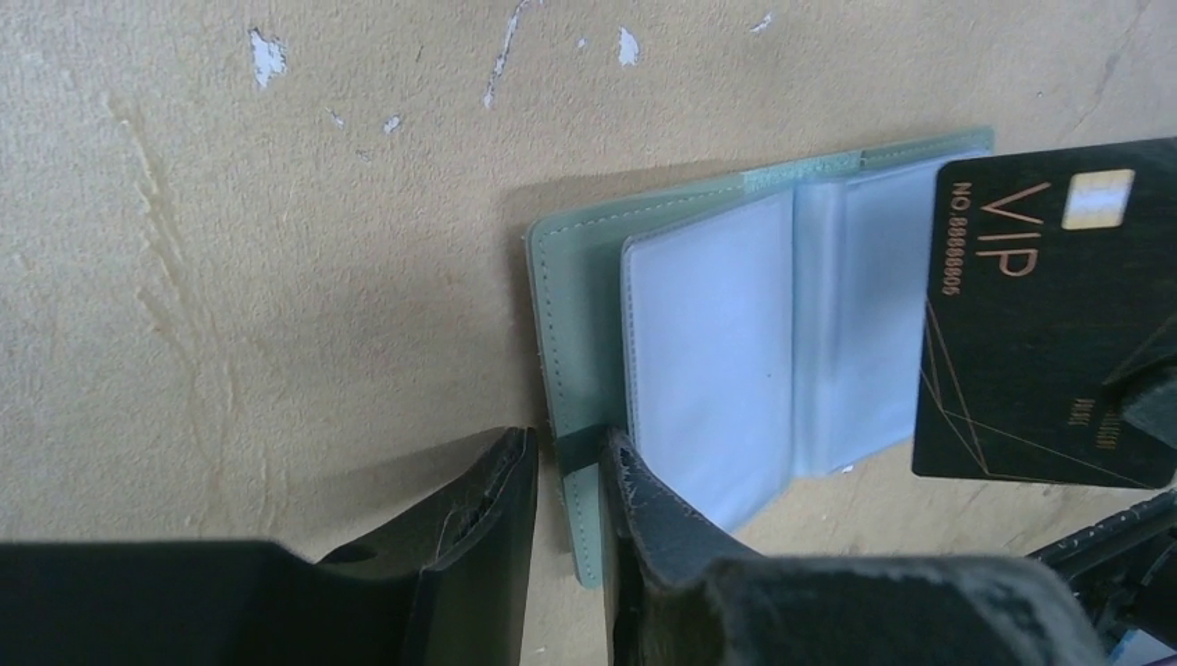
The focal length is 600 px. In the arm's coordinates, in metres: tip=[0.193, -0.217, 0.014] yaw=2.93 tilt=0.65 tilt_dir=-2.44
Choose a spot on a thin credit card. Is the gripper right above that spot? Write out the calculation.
Thin credit card: at (1052, 285)
Spot straight below the gripper: (566, 439)
Gap right in the image ≈ 0.084 m
Gap up in the image ≈ 0.045 m
Image right, in the arm's axes = (cos(yaw), sin(yaw)) = (cos(2.93), sin(2.93)) = (-0.978, 0.210)
Image up, in the arm's axes = (-sin(yaw), cos(yaw)) = (-0.210, -0.978)
Move = gap right * image right + gap up * image up = 0.084 * (-0.978, 0.210) + 0.045 * (-0.210, -0.978) = (-0.092, -0.026) m
Target = tip + move = (0.193, -0.217) + (-0.092, -0.026) = (0.101, -0.243) m
Length of the move = sqrt((-0.092)^2 + (-0.026)^2) = 0.096 m
Lined up (within 0.02 m)? 0.096 >= 0.02, so no
